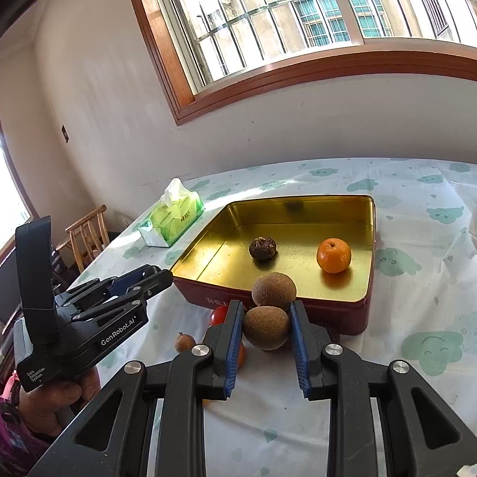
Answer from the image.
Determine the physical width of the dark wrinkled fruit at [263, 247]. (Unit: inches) 1.4 inches
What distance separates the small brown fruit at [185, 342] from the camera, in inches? 8.5 inches
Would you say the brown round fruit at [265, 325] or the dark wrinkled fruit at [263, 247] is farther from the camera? the dark wrinkled fruit
